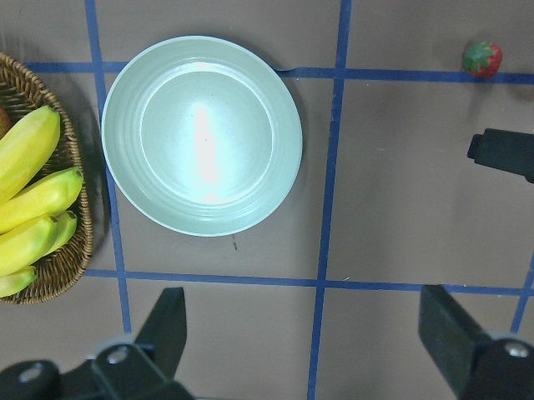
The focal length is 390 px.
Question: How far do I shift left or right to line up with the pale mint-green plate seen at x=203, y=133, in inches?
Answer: Left: 3.5 in

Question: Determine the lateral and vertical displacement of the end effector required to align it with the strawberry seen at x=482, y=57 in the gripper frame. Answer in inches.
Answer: Right: 6.6 in / up: 4.8 in

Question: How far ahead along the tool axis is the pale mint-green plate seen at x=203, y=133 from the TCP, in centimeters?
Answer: About 25.1 cm

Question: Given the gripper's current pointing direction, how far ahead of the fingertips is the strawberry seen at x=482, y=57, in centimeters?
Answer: About 21.5 cm

